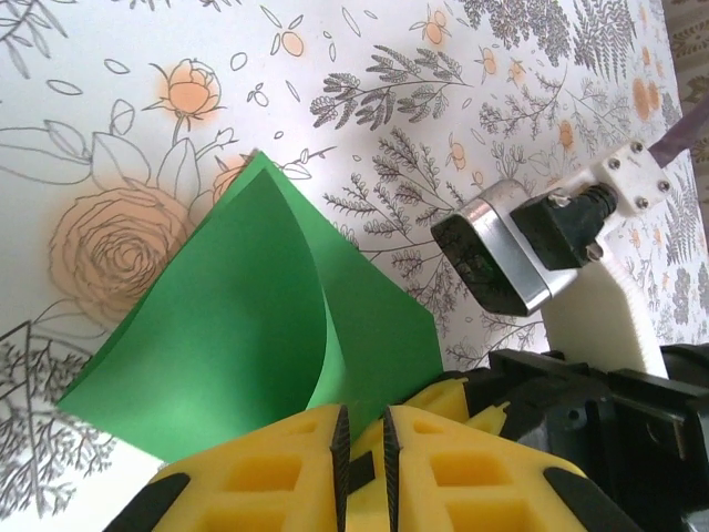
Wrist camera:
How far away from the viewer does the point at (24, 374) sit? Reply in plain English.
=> Maybe 10.5 cm.
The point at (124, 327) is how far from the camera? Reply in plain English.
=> About 11.8 cm from the camera.
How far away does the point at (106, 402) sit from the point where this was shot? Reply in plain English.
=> I'd estimate 11.4 cm.
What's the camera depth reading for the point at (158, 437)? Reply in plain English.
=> 12.0 cm, roughly.
